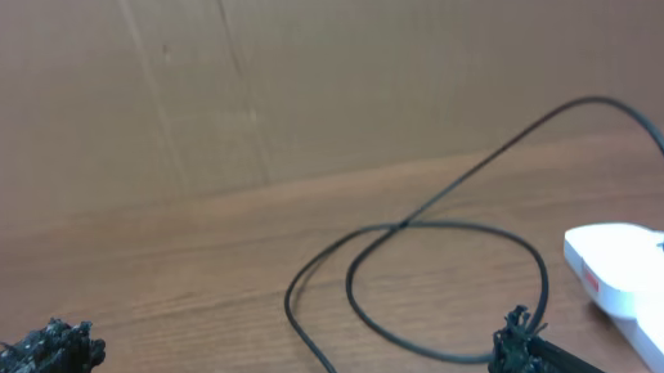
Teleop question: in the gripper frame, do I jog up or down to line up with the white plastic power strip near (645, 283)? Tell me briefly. Move down.
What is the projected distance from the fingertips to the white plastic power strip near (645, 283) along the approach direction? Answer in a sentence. The white plastic power strip near (645, 283) lies ahead of the gripper tips, along the gripper axis, by 5 inches.
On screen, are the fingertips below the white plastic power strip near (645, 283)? Yes.
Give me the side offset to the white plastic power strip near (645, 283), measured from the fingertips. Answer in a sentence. The left/right displacement of the white plastic power strip near (645, 283) relative to the tool tip is 8 inches right.
